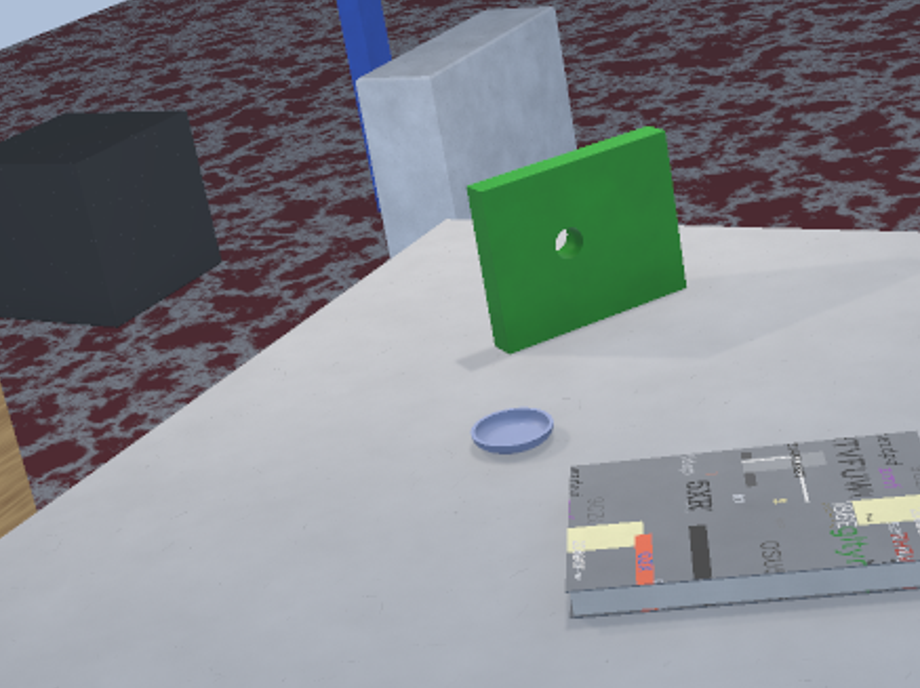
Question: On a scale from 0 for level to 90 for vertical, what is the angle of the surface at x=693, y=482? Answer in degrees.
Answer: 0

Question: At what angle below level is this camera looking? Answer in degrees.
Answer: 23

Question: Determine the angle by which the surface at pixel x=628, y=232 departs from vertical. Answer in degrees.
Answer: 0

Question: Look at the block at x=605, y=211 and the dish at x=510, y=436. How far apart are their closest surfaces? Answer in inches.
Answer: 4.2

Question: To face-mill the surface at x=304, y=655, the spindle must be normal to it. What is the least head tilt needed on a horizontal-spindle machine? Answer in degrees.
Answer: 90

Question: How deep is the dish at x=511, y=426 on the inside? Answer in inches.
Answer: 0.3

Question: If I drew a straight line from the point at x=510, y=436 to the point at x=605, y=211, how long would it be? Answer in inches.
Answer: 8.2

